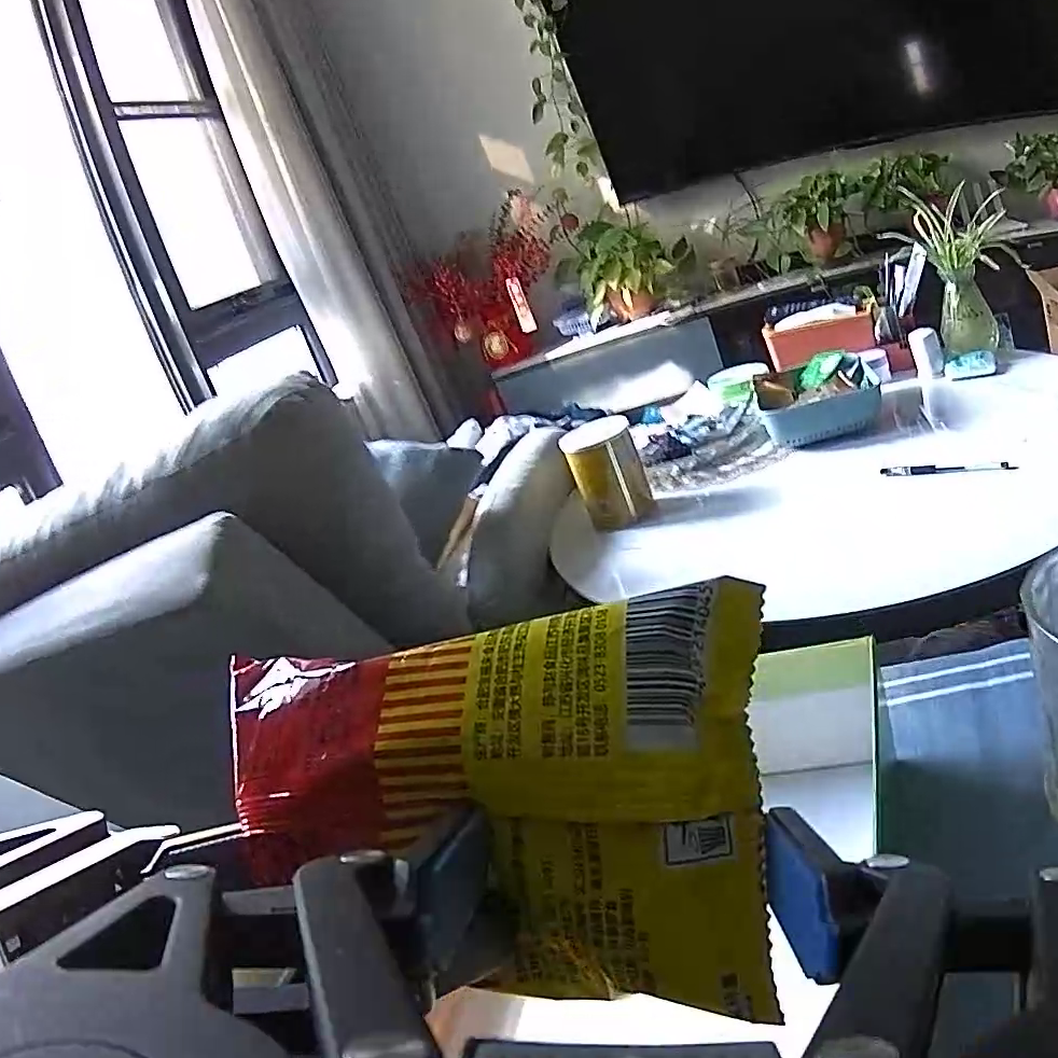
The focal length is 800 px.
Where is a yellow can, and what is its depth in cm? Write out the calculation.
Pixel: (607, 470)
Opposite edges: (577, 486), (640, 462)
Span in pixels = sqrt((640 - 577)^2 + (486 - 462)^2) = 67 px
Real span ≈ 7.5 cm
Depth = focal length * real span / span in pixels = 800 * 7.5 / 67 = 89.6 cm
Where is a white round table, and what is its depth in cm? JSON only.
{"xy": [830, 548], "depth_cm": 68.8}
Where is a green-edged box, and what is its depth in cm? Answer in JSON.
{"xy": [818, 669], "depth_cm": 31.1}
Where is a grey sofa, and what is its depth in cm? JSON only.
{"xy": [182, 561], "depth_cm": 46.2}
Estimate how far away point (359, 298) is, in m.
1.952
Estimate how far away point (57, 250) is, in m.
1.223
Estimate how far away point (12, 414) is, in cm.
104.8
